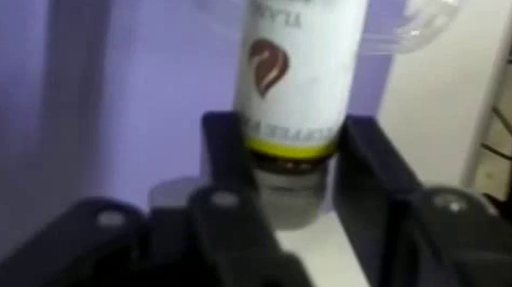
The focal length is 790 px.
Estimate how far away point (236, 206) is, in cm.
12.6
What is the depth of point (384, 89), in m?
0.41
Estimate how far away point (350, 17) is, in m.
0.15
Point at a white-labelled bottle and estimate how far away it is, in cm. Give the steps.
Location: (312, 1)
Opposite edges: (244, 30), (359, 45)
Apparent size = sqrt((359 - 244)^2 + (45 - 30)^2) = 116 px
Actual size ≈ 2.3 cm
Depth = focal length * actual size / apparent size = 790 * 2.3 / 116 = 15.7 cm
